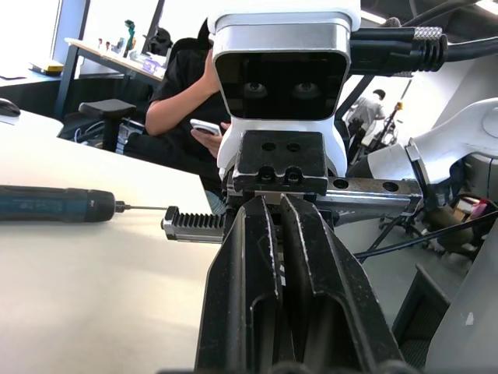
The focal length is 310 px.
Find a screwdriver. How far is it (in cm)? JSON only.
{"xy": [58, 204], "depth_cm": 32.0}
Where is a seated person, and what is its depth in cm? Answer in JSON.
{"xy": [183, 102], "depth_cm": 92.3}
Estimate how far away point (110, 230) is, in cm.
36.7
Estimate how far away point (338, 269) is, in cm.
6.3
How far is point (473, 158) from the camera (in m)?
0.257
